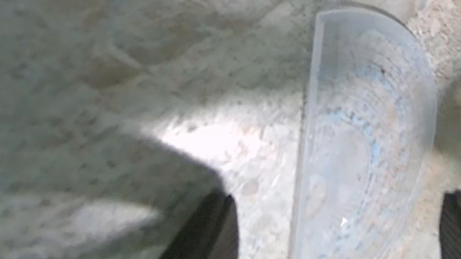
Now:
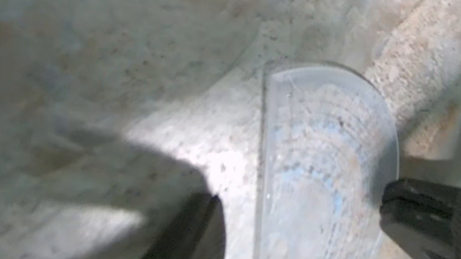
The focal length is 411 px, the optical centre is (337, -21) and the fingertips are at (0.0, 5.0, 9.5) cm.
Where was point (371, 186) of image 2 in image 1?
[407, 140]
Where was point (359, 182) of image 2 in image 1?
[396, 135]
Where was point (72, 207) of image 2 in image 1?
[129, 123]
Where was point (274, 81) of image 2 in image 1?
[321, 20]
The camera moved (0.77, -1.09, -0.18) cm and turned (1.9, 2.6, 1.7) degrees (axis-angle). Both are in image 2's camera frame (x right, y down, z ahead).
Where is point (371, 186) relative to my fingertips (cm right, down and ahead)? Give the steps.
Same point in image 1: (407, 140)
Lens distortion: small, but non-square pixels can throw off triangulation
Estimated depth: about 14.0 cm
Right of the camera: about 1.2 cm
Down from the camera: about 6.6 cm
From the fingertips = (right, down, depth) - fingertips = (1.2, 6.6, 14.0) - (0.0, 5.0, 9.5) = (1.2, 1.6, 4.5) cm
Between the fingers? no
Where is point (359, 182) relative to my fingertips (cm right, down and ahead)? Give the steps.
Same point in image 1: (396, 135)
Lens distortion: small, but non-square pixels can throw off triangulation
Estimated depth: about 13.5 cm
Right of the camera: about 0.7 cm
Down from the camera: about 6.2 cm
From the fingertips = (right, down, depth) - fingertips = (0.7, 6.2, 13.5) - (0.0, 5.0, 9.5) = (0.7, 1.2, 4.0) cm
Between the fingers? no
